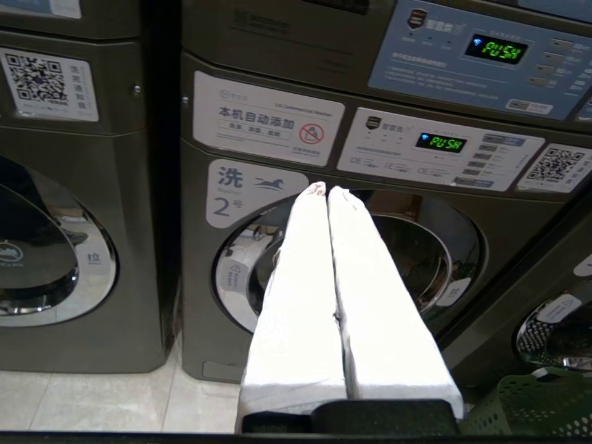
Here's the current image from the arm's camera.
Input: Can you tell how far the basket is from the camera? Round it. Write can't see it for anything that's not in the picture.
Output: 1.22 metres
